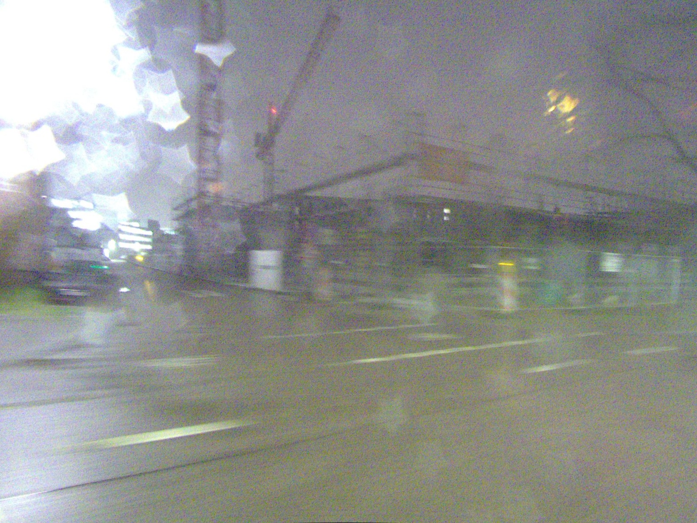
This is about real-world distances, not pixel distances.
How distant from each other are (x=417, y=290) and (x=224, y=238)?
94.7 ft

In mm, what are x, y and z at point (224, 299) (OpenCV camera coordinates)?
(-4646, 1361, 16023)

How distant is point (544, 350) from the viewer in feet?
25.4

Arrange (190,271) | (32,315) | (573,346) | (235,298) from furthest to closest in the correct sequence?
(190,271) → (235,298) → (32,315) → (573,346)

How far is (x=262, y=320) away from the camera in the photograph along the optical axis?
414 inches

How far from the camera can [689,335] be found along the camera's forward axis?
9610 millimetres

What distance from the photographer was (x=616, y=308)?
14.6m

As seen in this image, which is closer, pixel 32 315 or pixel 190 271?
pixel 32 315

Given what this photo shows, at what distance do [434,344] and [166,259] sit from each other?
4185 centimetres

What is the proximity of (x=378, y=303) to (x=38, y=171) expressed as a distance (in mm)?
18397

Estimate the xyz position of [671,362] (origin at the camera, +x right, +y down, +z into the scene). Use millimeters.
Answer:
(5214, 1567, 6915)

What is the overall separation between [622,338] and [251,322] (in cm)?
830

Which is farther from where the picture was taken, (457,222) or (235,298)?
(457,222)

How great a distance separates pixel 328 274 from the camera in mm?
15090

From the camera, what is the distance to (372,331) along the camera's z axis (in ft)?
30.3

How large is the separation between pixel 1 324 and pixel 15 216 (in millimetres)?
8145

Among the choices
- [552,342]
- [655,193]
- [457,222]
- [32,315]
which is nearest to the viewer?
[552,342]

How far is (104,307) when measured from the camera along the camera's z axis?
13.5 m

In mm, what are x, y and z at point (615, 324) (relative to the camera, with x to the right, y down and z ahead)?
(6851, 1546, 11013)

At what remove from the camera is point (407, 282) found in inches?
822

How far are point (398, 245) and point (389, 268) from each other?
4.97 ft

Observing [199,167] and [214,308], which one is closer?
[214,308]

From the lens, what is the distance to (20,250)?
56.1ft
